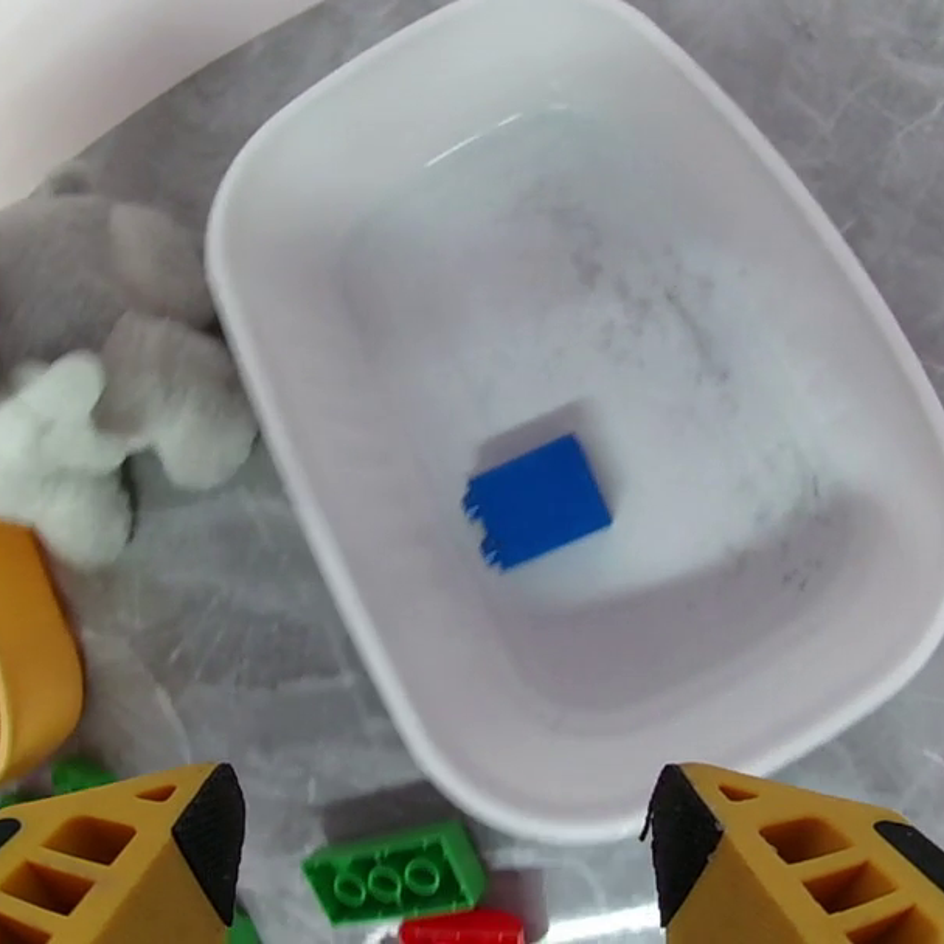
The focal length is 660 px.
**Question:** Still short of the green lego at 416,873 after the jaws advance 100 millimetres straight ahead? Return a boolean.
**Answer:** False

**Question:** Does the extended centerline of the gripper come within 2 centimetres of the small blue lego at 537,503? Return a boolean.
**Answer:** False

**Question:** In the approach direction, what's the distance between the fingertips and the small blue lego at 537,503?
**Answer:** About 0.120 metres.

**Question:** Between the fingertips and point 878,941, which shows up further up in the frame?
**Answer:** The fingertips.

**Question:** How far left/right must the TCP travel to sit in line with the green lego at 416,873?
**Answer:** Left by 0.011 metres.

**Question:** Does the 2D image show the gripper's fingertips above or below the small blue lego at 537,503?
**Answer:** Below.

